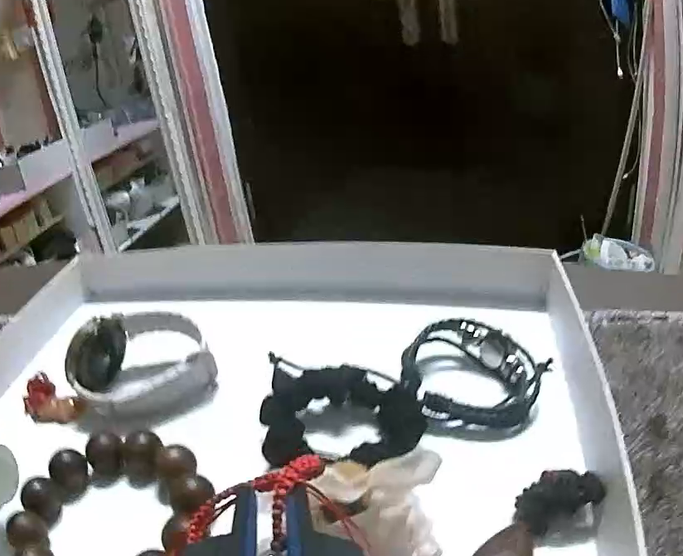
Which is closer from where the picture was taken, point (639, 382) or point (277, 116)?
point (639, 382)

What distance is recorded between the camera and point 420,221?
182.3cm

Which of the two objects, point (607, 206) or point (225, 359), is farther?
point (607, 206)

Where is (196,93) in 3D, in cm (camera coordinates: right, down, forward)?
(-44.5, -61.5, 154.3)

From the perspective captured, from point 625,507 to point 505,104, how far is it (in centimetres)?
162.6

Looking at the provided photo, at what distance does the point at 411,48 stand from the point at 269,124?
0.56 meters

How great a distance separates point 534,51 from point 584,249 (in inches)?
25.79

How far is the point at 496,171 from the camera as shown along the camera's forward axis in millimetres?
1679

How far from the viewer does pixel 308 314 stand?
309 millimetres

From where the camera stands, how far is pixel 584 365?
0.21 meters

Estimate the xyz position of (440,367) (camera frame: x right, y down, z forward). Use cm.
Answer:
(5.1, 4.4, 25.7)

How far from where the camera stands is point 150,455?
7.85 inches

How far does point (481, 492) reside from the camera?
0.19 metres

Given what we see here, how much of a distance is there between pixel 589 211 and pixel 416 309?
162.1 centimetres

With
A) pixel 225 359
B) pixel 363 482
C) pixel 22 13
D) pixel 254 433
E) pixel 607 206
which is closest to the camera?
pixel 363 482

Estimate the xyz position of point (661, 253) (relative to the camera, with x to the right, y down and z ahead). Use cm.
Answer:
(105.4, -12.5, 144.0)

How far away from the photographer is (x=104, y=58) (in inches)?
58.59

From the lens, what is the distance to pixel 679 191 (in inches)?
51.33

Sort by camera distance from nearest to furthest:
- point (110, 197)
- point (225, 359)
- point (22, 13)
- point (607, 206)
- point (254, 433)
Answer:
point (254, 433)
point (225, 359)
point (22, 13)
point (607, 206)
point (110, 197)

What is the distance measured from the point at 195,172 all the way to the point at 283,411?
4.747 feet

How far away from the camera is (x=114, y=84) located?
5.081 feet

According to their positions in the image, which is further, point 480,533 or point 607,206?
point 607,206

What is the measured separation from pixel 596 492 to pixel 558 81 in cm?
163.5
